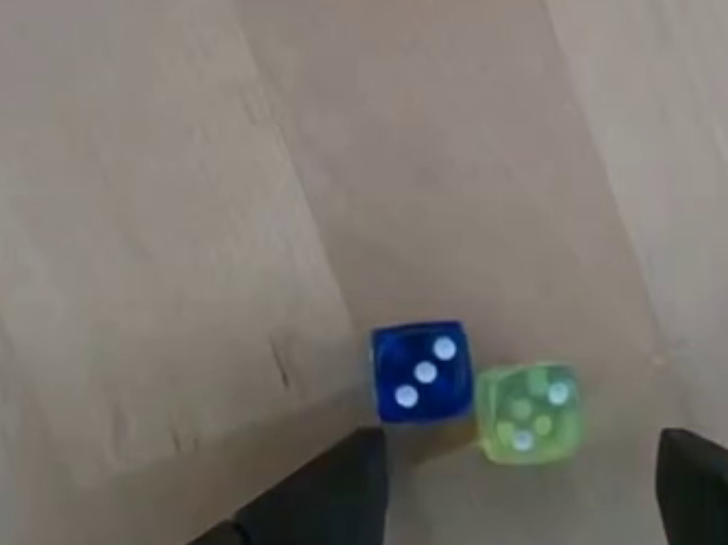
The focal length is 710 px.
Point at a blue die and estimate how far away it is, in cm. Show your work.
Location: (420, 361)
Opposite edges: (419, 325), (427, 422)
Size in pixels = sqrt((427 - 419)**2 + (422 - 325)**2) = 97 px
Real size ~ 1.4 cm
Depth = focal length * real size / size in pixels = 710 * 1.4 / 97 = 10.2 cm
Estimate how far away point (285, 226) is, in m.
0.107
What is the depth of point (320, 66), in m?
0.108
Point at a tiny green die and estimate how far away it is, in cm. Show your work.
Location: (526, 394)
Opposite edges: (479, 419), (580, 409)
Size in pixels = sqrt((580 - 479)**2 + (419 - 409)**2) = 101 px
Real size ~ 1.5 cm
Depth = focal length * real size / size in pixels = 710 * 1.5 / 101 = 10.5 cm
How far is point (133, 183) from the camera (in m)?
0.103
